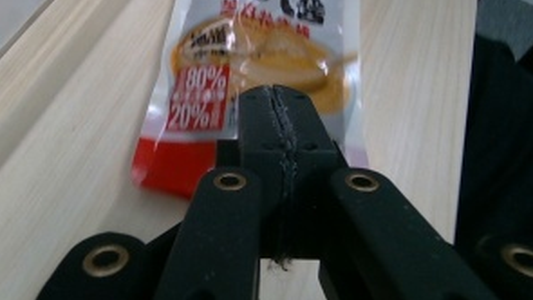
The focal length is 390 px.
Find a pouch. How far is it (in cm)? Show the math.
Location: (264, 13)
Opposite edges: (166, 31), (357, 70)
Size in the image = √((357 - 166)² + (70 - 31)²) = 195 px
Actual size ≈ 9.2 cm
Distance from the camera = focal length · actual size / size in the image = 390 · 9.2 / 195 = 18.4 cm
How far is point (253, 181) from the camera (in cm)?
6.8
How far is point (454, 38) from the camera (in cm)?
21.1
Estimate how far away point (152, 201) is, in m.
0.150
